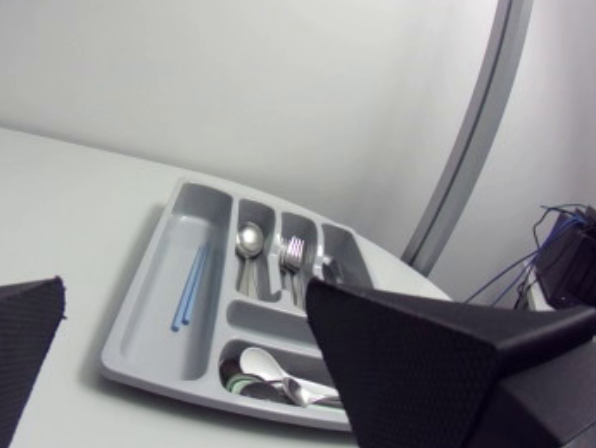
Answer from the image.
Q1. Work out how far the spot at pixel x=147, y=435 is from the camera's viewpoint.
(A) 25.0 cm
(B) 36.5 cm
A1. A

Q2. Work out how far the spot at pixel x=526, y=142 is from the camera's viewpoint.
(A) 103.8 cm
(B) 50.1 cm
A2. A

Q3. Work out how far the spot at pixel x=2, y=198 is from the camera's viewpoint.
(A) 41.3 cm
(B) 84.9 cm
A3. A

